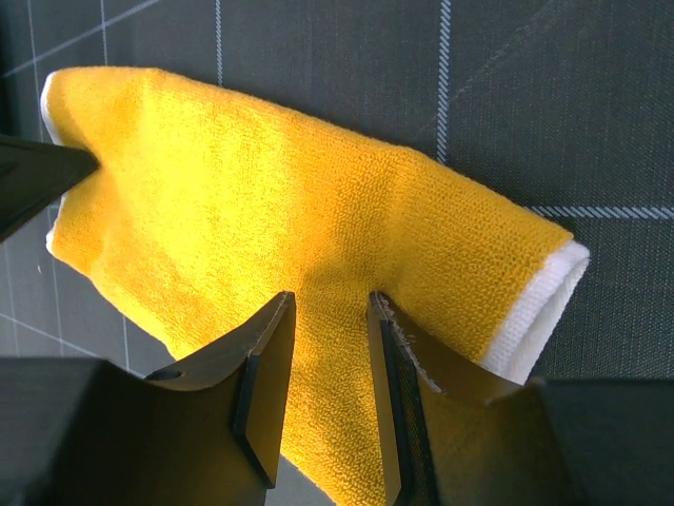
Depth-wise, which is further back, point [314, 377] or point [18, 153]? Answer in a sentence.
=> Of point [314, 377] and point [18, 153], the more remote from the camera is point [18, 153].
So how far is point [108, 343] from point [286, 472]? Answer in a sentence.
=> Point [286, 472] lies at a distance from point [108, 343] of about 0.166 m.
Range to point [286, 472]? Answer in a sentence.
=> In this image, the depth of point [286, 472] is roughly 0.194 m.
Which one's nearer, point [633, 167] or point [108, 343]? Answer in a sentence.
=> Comparing how far point [633, 167] and point [108, 343] are from the camera, the nearer is point [633, 167].
Any idea how far point [18, 153] is from point [549, 17]? Answer in a sentence.
=> Taking depth into account, point [18, 153] and point [549, 17] are 0.225 m apart.
